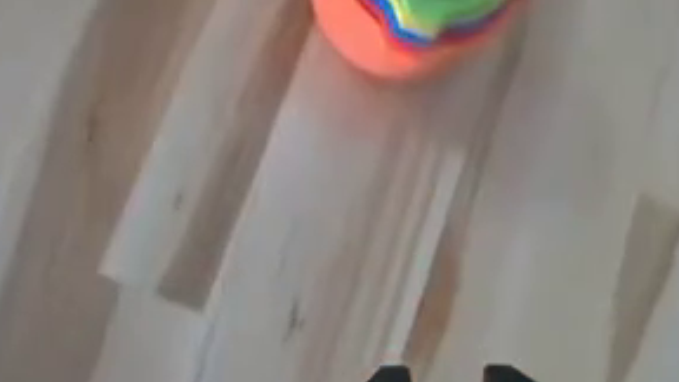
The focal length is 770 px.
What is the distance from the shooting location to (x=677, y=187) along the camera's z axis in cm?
39.3

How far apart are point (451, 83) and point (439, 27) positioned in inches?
2.81

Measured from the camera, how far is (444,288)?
34.8cm

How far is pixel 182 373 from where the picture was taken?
0.31 metres

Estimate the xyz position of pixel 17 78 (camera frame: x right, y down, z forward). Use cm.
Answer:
(-13.0, -4.4, 32.3)

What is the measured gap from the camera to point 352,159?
0.35 m

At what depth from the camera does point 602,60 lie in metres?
0.40

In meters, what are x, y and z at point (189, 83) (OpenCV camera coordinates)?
(-0.064, -0.045, 0.340)

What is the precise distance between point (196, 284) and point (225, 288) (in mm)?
12

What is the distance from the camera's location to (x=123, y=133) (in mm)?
329

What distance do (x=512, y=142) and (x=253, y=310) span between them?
0.494ft

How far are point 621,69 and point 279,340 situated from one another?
228 millimetres

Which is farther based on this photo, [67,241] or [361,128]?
[361,128]

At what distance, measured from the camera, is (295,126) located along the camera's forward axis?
0.35 metres

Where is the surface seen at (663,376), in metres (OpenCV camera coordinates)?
(0.163, 0.093, 0.366)

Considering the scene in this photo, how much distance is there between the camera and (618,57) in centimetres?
40.1

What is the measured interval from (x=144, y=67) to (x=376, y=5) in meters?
0.10

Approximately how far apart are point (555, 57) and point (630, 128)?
5.4cm

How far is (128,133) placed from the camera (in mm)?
329
